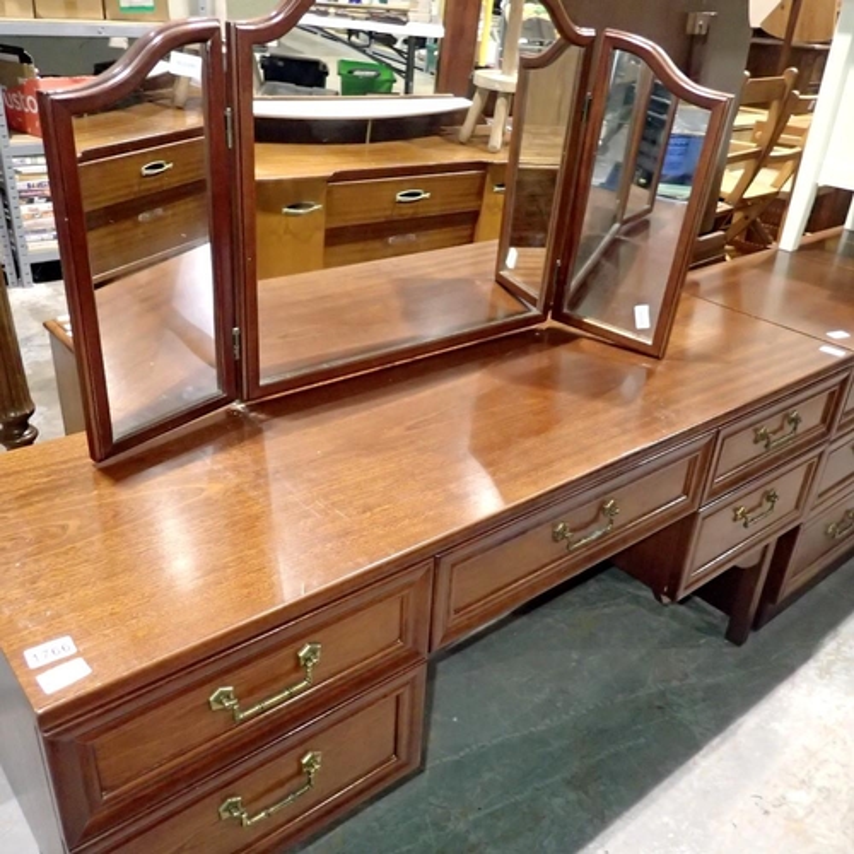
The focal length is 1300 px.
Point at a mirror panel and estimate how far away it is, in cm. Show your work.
Position in the image: (147, 238)
Opposite edges: (147, 436), (151, 46)
Span in pixels = √((151 - 147)² + (436 - 46)²) = 390 px
True span ≈ 45.0 cm
Distance from the camera = focal length × true span / span in pixels = 1300 × 45.0 / 390 = 150.0 cm
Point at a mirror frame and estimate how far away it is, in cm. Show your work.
Position in the image: (77, 231)
Opposite edges: (125, 450), (149, 33)
Span in pixels = √((149 - 125)² + (450 - 33)²) = 418 px
True span ≈ 45.1 cm
Distance from the camera = focal length × true span / span in pixels = 1300 × 45.1 / 418 = 140.3 cm
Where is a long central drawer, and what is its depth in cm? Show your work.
Position in the image: (562, 542)
Opposite edges: (436, 610), (709, 450)
Span in pixels = √((709 - 436)² + (610 - 450)²) = 316 px
True span ≈ 40.5 cm
Distance from the camera = focal length × true span / span in pixels = 1300 × 40.5 / 316 = 166.6 cm
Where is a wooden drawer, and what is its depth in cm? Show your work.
Position in the image: (250, 687)
Opposite edges: (69, 789), (427, 598)
Span in pixels = √((427 - 69)² + (789 - 598)²) = 406 px
True span ≈ 43.7 cm
Distance from the camera = focal length × true span / span in pixels = 1300 × 43.7 / 406 = 139.9 cm
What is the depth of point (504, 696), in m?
2.159
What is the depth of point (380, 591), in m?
1.459
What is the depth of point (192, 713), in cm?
136.5
